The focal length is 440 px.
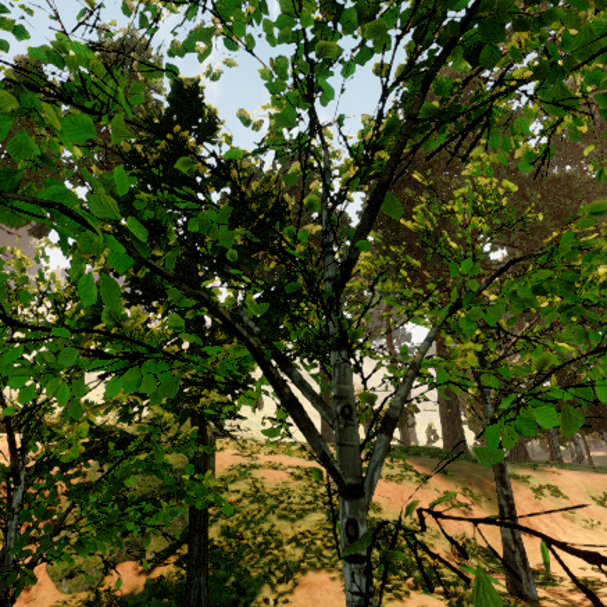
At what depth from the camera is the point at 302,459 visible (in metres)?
20.6

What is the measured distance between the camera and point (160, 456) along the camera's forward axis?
448cm

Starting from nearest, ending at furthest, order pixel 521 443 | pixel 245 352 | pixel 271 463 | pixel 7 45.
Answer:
pixel 7 45 → pixel 245 352 → pixel 271 463 → pixel 521 443

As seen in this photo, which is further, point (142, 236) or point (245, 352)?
point (245, 352)

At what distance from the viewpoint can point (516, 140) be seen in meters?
6.63

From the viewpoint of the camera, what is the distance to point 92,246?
7.41ft

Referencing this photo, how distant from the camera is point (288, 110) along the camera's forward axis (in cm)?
243

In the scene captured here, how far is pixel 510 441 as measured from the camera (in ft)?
8.11

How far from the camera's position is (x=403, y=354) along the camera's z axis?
5905 millimetres

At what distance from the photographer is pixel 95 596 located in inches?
441

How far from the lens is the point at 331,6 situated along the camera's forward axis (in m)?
4.41

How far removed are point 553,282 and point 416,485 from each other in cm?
1771

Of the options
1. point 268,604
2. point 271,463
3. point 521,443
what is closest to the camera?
point 268,604

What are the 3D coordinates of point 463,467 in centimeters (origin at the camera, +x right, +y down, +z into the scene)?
(726, 748, 2269)

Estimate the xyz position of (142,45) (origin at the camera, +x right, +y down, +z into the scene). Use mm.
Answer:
(-14122, -22614, 35391)

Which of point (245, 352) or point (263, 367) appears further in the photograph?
point (245, 352)

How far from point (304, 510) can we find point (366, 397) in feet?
40.0

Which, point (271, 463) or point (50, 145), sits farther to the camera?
point (271, 463)

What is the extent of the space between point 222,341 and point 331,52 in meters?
9.20

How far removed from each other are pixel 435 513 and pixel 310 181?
143 feet

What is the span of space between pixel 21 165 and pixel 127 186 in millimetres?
3346

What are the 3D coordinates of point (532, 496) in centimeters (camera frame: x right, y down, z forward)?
(964, 811, 2132)

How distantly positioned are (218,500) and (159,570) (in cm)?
1036
